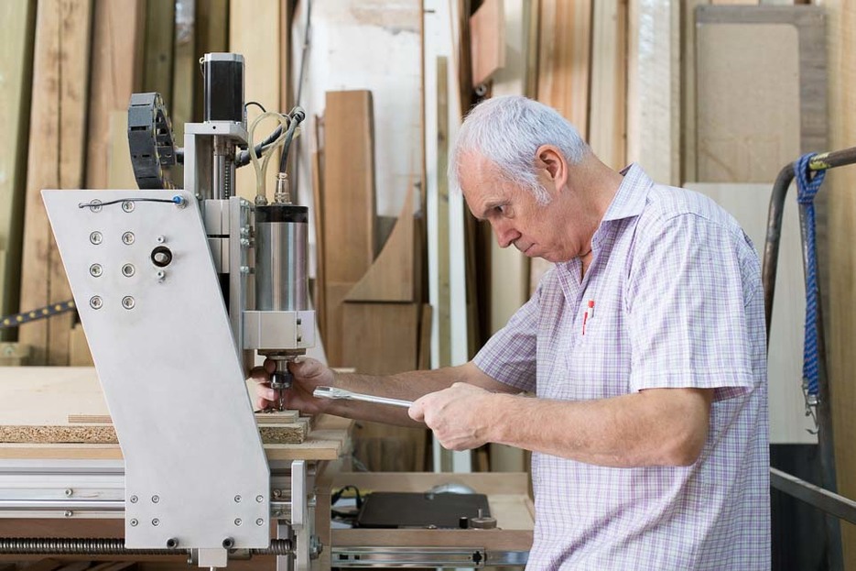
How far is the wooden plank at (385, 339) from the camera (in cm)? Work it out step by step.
Edge pixels: (341, 339), (419, 339)
True size ≈ 28.6 cm
Apparent size = 419 - 341 = 78 px
Focal length ≈ 920 px
Distance = focal length × true size / apparent size = 920 × 28.6 / 78 = 337.3 cm
